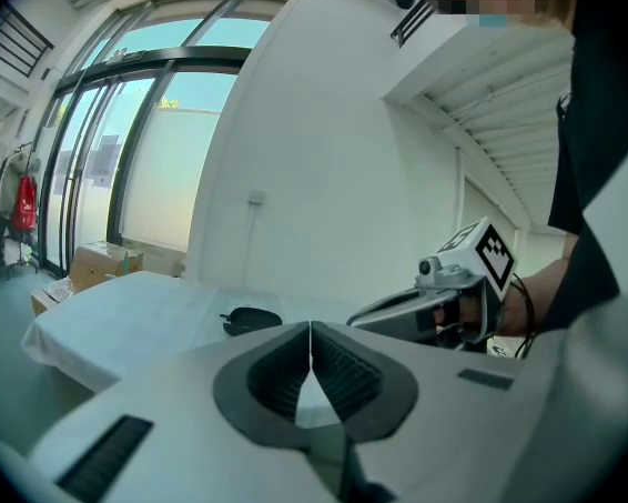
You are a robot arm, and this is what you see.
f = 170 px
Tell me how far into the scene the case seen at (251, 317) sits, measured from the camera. About 20.2in
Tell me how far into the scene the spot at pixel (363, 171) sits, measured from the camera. About 44.2in
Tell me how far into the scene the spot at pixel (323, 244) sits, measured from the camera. About 44.4in
